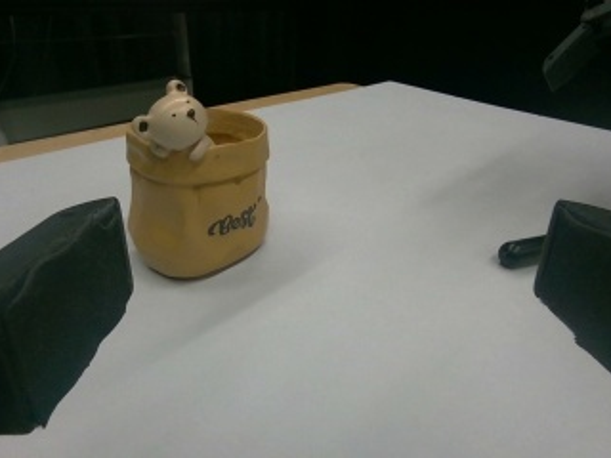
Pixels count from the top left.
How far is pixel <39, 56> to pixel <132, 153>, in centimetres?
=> 161.0
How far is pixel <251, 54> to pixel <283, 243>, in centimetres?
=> 206.1
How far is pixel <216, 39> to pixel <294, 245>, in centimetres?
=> 193.8
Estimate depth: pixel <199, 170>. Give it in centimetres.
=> 20.3
